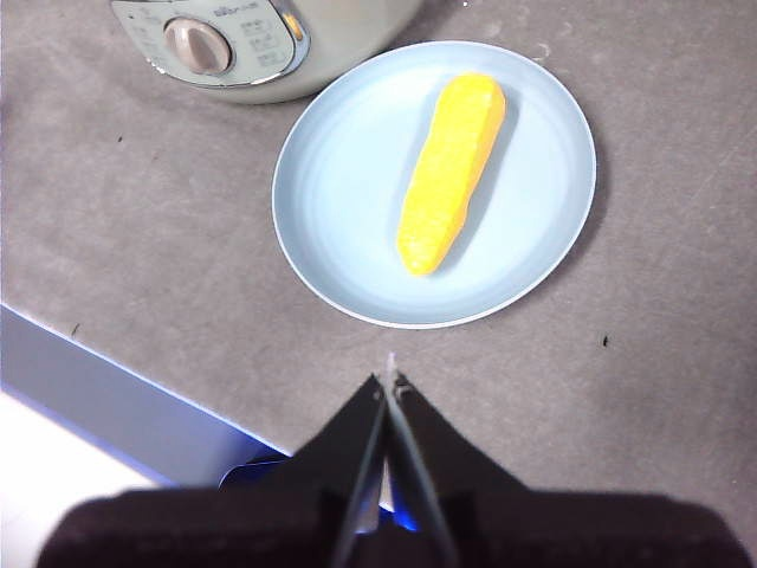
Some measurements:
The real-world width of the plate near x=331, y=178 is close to 20.1 cm.
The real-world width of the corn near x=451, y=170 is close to 3.8 cm.
